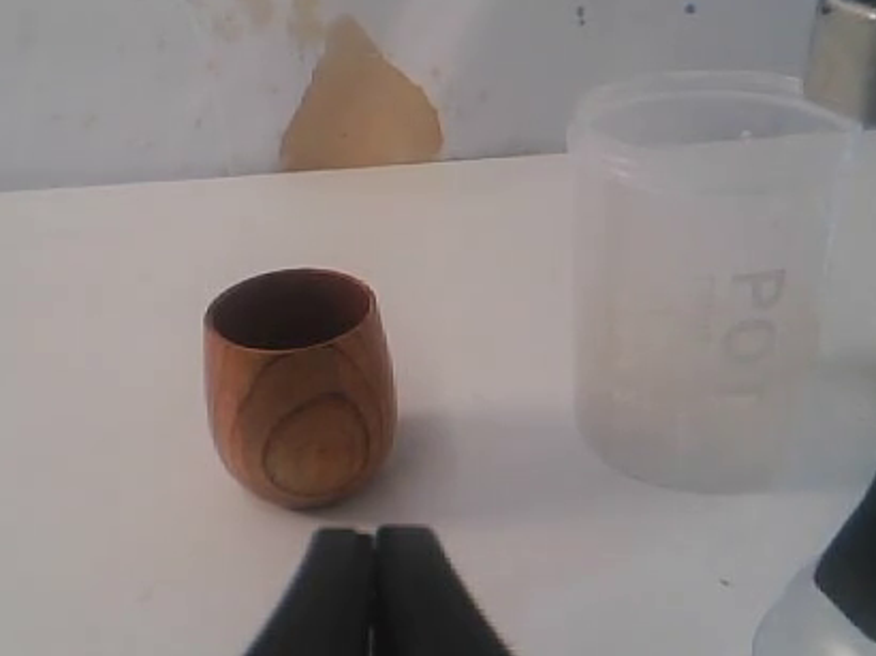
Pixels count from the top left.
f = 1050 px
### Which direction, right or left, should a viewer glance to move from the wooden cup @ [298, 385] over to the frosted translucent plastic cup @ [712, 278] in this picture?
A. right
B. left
A. right

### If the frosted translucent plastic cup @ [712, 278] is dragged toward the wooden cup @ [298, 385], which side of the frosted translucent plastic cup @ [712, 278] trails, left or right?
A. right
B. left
A. right

